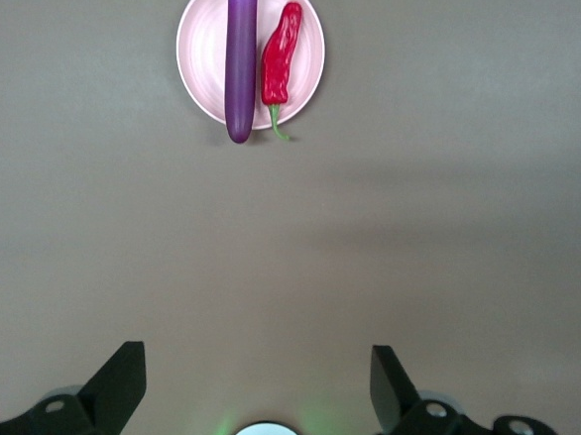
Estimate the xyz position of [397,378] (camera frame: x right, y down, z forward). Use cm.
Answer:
(3.4, 5.2, 12.3)

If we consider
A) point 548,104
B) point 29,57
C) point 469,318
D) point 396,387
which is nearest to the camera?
point 396,387

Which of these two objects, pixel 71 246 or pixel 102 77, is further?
pixel 71 246

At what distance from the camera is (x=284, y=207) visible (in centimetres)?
59.4

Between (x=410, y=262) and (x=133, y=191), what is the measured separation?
0.45 m

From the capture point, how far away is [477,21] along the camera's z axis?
1.767ft

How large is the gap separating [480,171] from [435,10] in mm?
242

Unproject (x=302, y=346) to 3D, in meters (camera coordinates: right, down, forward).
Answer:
(0.021, 0.221, 0.654)

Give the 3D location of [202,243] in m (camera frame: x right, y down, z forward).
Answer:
(-0.139, 0.041, 0.604)

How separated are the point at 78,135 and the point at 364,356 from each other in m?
0.58

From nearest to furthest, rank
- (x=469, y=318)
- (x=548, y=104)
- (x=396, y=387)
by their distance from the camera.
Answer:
1. (x=396, y=387)
2. (x=548, y=104)
3. (x=469, y=318)

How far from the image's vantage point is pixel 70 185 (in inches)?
22.58

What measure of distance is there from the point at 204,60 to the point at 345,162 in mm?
248

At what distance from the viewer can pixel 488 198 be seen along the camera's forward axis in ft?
1.98

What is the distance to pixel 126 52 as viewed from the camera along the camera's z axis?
1.743ft

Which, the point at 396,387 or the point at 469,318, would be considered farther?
the point at 469,318

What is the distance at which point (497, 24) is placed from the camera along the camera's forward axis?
54.1 centimetres

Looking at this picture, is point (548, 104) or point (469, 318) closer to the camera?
point (548, 104)

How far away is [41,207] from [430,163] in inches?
23.62

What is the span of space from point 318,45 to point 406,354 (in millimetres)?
518

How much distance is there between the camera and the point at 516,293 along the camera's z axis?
645 millimetres

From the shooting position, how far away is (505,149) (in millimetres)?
585

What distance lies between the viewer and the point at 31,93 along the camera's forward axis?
53.9 cm
